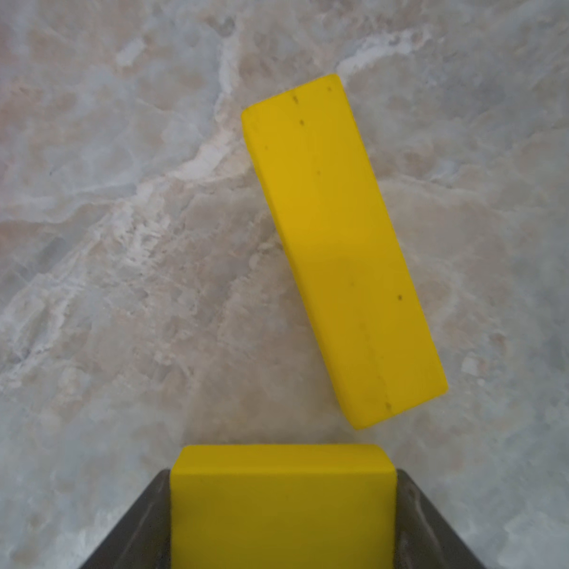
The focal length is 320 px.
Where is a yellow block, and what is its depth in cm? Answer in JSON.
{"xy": [303, 141], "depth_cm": 9.0}
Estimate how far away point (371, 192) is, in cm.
9.1
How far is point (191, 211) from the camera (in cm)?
10.4
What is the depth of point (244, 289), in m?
0.104
